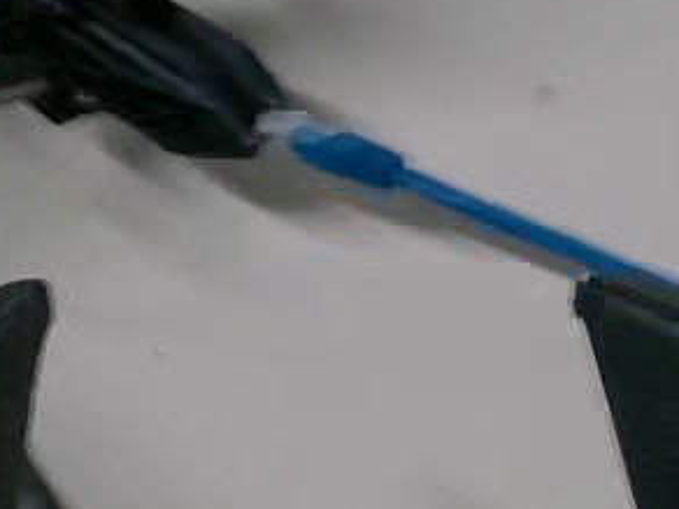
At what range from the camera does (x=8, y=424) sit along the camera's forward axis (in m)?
0.084

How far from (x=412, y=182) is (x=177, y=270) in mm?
80

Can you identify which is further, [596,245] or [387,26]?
[387,26]

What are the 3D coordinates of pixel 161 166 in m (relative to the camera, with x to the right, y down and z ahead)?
(-0.060, -0.030, 0.306)

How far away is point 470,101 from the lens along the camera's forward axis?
0.856 ft

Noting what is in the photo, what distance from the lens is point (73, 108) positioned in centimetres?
29.1

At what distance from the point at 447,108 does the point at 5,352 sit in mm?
196

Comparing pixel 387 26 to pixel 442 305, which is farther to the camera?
pixel 387 26

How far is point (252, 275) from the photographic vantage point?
0.263m

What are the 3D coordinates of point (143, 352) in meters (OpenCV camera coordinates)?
(-0.058, 0.029, 0.265)

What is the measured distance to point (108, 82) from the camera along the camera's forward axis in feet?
0.854

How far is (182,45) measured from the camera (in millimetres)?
255

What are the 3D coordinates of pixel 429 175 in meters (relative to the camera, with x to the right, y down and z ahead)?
(0.024, -0.022, 0.255)

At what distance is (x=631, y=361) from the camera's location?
0.096 m

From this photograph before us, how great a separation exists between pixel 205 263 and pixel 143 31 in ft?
0.232

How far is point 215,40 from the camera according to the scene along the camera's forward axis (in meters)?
0.261

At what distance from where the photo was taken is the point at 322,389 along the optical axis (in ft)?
0.762

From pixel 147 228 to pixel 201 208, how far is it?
0.020m

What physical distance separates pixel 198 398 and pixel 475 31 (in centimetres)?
13.3

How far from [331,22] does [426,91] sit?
53 mm
